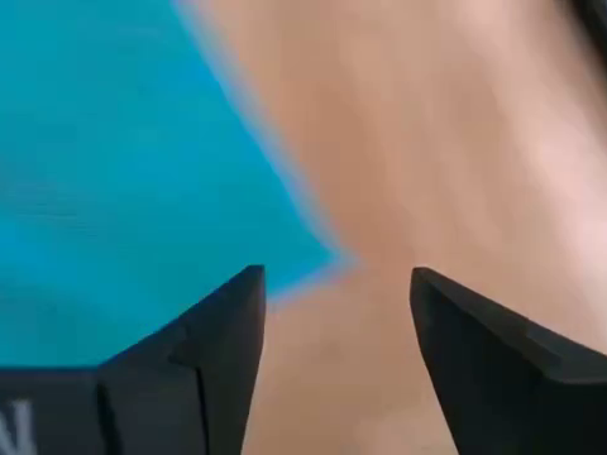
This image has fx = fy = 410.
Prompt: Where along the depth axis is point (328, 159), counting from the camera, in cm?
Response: 18.4 centimetres

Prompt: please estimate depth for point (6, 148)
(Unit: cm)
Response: 14.1 centimetres

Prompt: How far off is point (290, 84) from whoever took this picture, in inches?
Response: 7.6 inches

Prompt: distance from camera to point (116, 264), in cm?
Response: 13.9 centimetres

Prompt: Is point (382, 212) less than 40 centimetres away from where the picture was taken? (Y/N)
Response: Y

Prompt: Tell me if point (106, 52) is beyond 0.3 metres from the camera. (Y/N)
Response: N

